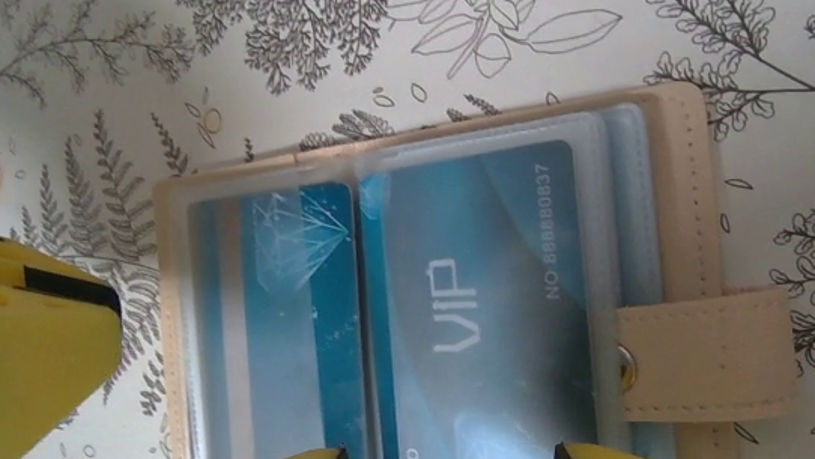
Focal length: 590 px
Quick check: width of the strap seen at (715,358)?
29 millimeters

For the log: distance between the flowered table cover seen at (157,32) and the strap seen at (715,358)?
187 millimeters

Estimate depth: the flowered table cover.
188 millimeters

